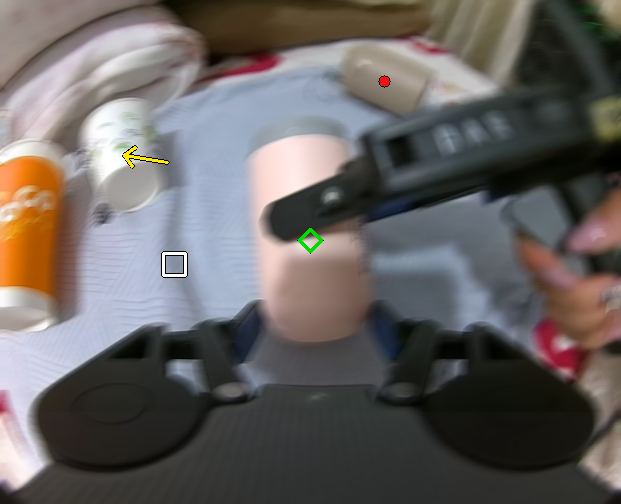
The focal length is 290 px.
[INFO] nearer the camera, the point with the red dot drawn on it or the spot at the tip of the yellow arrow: The spot at the tip of the yellow arrow.
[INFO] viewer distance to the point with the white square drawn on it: 191 mm.
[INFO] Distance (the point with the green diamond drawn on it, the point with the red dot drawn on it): 276 mm.
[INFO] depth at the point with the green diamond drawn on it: 117 mm.
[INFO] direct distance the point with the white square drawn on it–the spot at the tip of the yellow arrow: 88 mm.
